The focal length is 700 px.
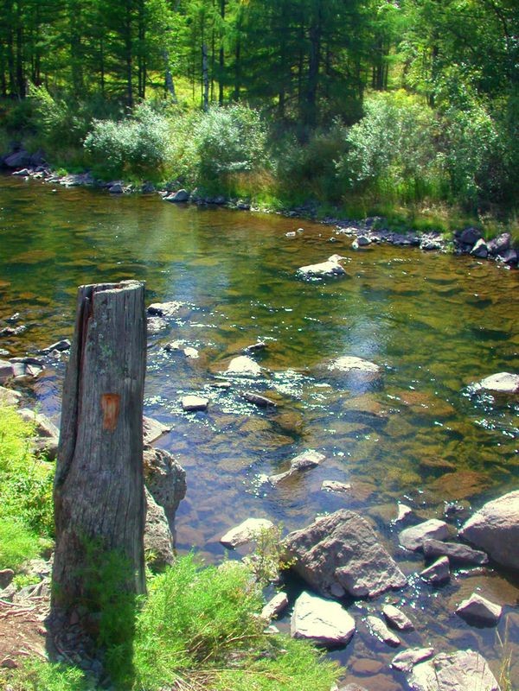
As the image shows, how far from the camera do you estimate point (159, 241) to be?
21.9 metres

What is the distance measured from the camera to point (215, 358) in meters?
12.9

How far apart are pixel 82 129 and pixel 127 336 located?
117ft

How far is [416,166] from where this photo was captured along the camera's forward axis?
25.3 metres

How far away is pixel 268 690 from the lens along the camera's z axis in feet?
15.3

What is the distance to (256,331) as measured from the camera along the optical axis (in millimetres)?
14383

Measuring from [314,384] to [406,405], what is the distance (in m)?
1.62

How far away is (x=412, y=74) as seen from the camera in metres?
32.5

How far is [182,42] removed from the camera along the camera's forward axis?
46375 millimetres

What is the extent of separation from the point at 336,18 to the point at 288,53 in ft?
11.0

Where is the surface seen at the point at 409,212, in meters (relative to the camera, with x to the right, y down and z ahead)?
(5.25, -4.68, 24.62)

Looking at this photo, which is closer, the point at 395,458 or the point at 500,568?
the point at 500,568

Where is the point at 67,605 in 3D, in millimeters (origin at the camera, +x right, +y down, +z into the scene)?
(-1314, 1780, 4801)

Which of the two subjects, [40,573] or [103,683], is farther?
[40,573]

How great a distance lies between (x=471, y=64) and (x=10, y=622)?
87.8ft

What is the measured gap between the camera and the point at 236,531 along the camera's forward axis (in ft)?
25.3

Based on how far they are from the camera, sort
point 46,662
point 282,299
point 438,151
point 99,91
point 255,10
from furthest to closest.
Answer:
point 99,91 → point 255,10 → point 438,151 → point 282,299 → point 46,662

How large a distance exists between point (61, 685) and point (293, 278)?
15014mm

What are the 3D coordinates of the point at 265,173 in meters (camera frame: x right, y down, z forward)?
(0.24, -7.32, 29.81)

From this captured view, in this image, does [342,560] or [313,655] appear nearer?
[313,655]

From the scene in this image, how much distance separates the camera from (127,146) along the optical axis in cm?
3294

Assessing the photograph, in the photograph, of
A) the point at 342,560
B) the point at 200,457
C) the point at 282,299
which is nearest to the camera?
the point at 342,560

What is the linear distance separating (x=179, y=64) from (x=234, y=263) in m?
33.5
